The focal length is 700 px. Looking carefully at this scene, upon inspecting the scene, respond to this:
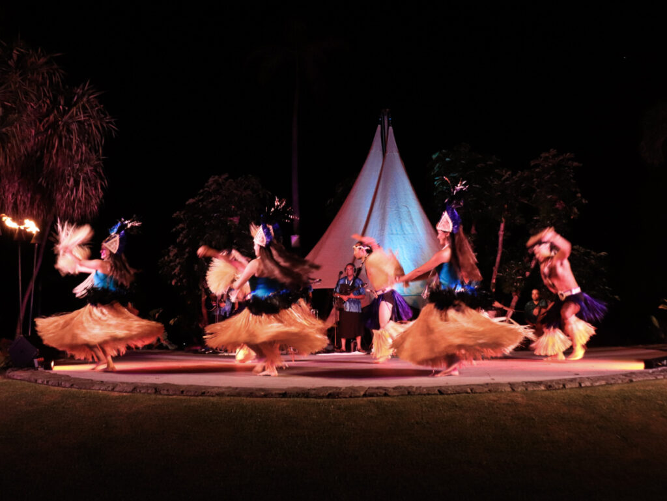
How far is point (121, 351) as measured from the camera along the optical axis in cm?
879

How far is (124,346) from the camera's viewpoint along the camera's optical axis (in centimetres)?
853

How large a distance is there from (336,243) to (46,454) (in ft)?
32.9

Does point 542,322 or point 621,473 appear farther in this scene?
point 542,322

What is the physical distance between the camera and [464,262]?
727 centimetres

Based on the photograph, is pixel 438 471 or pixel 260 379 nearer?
pixel 438 471

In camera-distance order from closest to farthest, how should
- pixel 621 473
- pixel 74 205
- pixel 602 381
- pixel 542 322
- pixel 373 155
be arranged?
pixel 621 473 < pixel 602 381 < pixel 542 322 < pixel 74 205 < pixel 373 155

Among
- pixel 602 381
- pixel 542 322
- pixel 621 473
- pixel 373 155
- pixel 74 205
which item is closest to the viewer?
pixel 621 473

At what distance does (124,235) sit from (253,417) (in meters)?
4.39

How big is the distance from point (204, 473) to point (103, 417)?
1.56 metres

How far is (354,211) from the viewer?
14961 mm

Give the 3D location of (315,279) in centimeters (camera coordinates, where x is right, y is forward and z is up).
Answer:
(-21, 825, -34)

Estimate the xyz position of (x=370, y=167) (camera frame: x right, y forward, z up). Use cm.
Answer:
(80, 1528, 181)

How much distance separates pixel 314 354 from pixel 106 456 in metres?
7.57

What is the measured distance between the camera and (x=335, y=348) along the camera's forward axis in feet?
41.2

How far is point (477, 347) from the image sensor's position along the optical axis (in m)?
6.71

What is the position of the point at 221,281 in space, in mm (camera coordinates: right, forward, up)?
(-1448, 9078, -403)

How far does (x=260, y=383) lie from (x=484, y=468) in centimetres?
289

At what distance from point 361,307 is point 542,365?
13.5 feet

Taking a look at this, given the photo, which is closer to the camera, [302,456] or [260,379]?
[302,456]

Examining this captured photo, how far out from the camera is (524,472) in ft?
14.3

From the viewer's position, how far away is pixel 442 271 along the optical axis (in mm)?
7277

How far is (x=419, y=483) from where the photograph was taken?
426 centimetres
